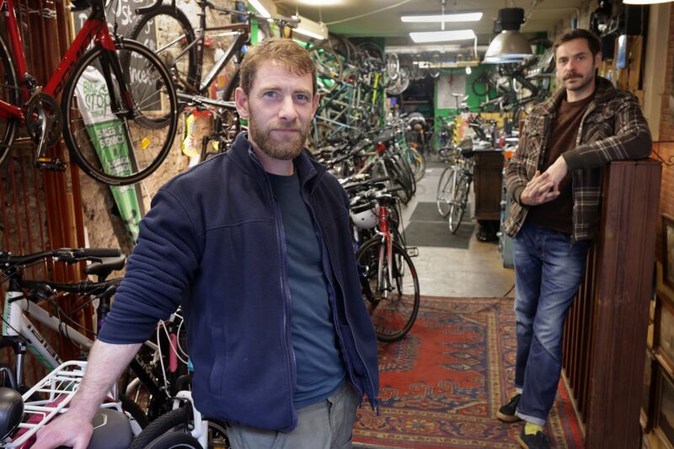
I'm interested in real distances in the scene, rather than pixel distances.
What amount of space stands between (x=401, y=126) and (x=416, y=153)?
5.70 feet

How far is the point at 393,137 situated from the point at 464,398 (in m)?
5.73

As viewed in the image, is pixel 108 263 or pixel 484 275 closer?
pixel 108 263

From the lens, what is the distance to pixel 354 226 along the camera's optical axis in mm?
4152

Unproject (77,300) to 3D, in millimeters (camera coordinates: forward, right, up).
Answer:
(2730, -1154, -337)

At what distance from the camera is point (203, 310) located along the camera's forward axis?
4.51ft

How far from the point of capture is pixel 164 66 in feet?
10.2

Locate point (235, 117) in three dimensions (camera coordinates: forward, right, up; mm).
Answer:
(3984, -658, 693)

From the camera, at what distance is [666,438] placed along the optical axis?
2.46 m

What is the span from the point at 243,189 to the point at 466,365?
2.79m

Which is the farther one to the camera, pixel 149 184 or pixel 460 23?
pixel 460 23

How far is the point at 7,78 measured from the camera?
221 centimetres

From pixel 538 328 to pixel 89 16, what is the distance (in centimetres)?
233

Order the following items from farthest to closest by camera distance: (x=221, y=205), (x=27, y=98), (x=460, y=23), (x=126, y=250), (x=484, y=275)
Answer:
(x=460, y=23) → (x=484, y=275) → (x=126, y=250) → (x=27, y=98) → (x=221, y=205)

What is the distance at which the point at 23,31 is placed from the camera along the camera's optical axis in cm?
246

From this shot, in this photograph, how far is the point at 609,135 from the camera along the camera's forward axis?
2486 millimetres

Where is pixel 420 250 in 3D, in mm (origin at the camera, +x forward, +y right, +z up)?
(6801, 927, -289)

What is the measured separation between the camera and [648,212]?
2258 millimetres

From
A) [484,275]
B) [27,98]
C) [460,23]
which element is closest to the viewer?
[27,98]

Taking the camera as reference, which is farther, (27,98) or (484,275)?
(484,275)

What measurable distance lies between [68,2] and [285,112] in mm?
1825

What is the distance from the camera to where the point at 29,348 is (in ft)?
7.06

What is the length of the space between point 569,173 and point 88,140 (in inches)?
87.7
